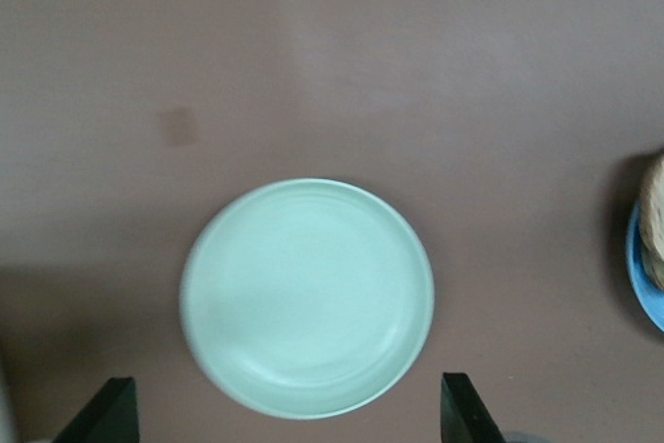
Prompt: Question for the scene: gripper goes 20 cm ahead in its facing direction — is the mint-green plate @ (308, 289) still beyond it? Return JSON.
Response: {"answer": true}

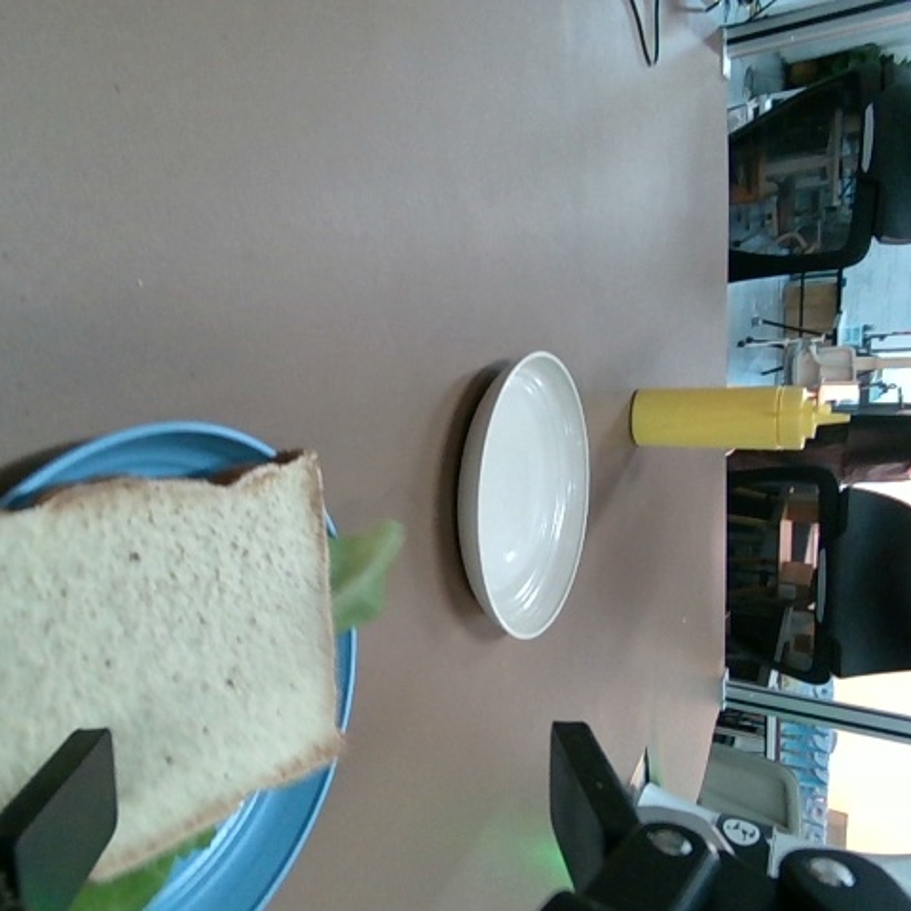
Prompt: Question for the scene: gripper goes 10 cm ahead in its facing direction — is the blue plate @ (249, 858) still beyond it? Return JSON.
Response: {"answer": true}

